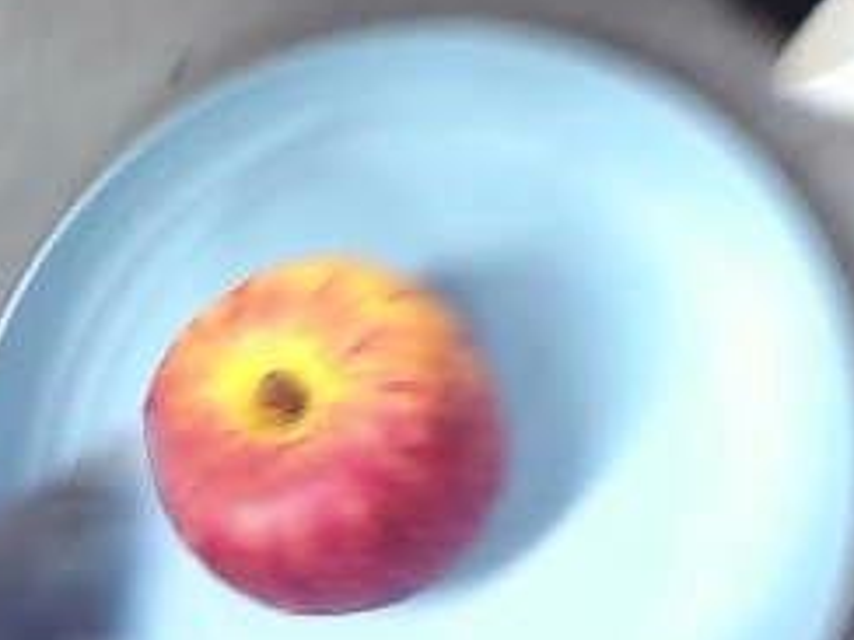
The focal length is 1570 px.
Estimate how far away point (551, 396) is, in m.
0.37
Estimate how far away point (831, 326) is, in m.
0.35
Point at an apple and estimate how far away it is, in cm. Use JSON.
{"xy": [323, 424], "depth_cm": 30.4}
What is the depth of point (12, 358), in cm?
36.3
